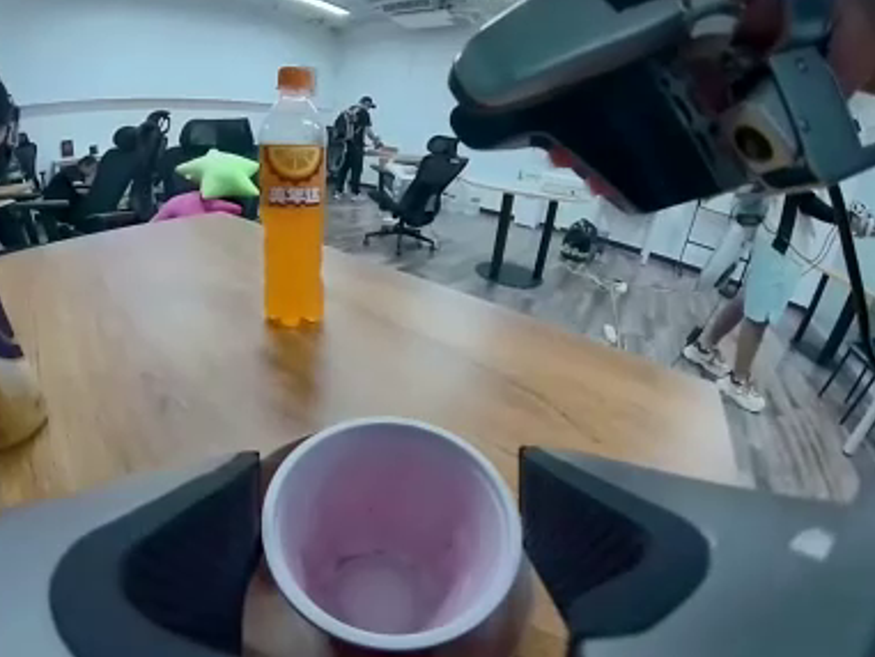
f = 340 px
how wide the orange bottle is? 5.8 cm
